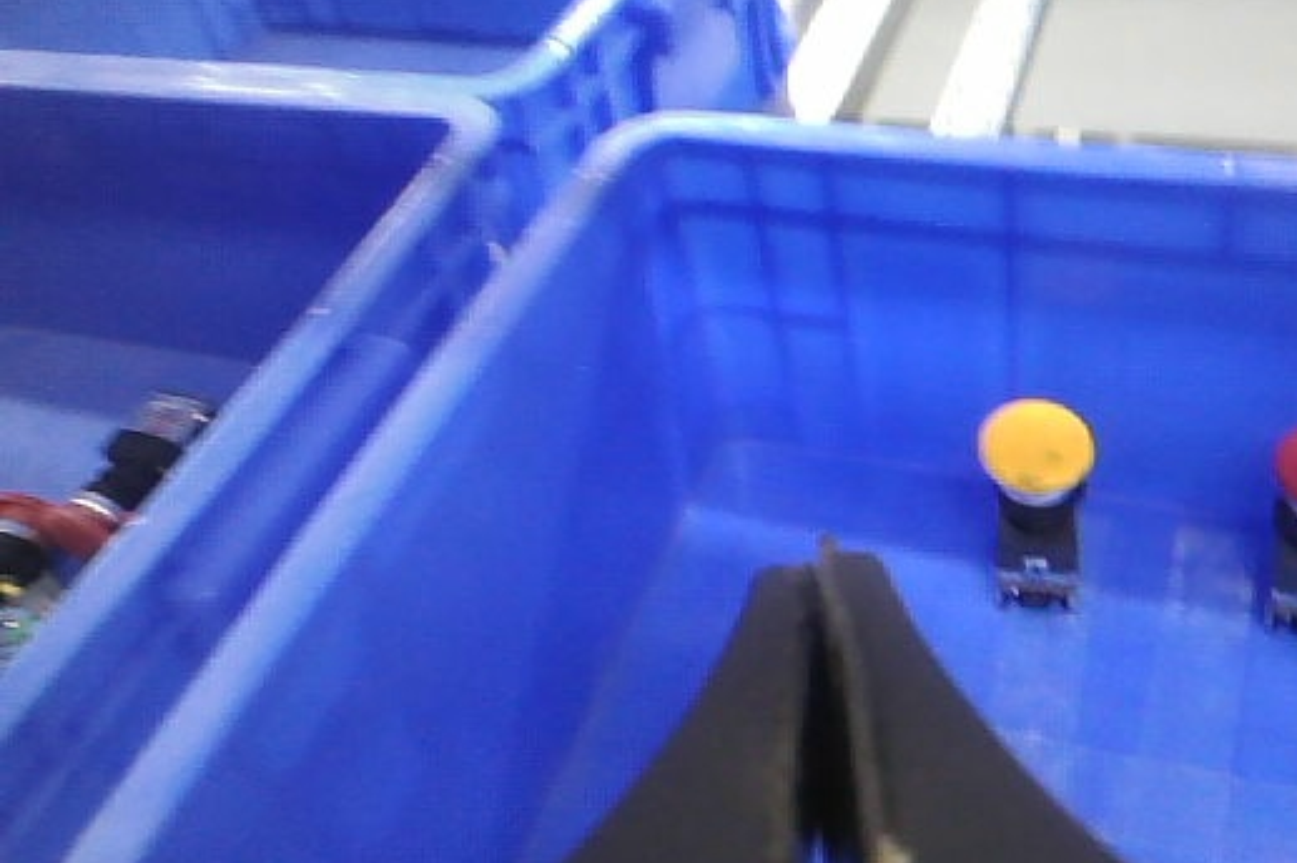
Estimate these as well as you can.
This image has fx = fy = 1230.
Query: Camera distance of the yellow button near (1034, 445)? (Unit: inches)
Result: 15.6 inches
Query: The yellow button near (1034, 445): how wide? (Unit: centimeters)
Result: 3.6 centimeters
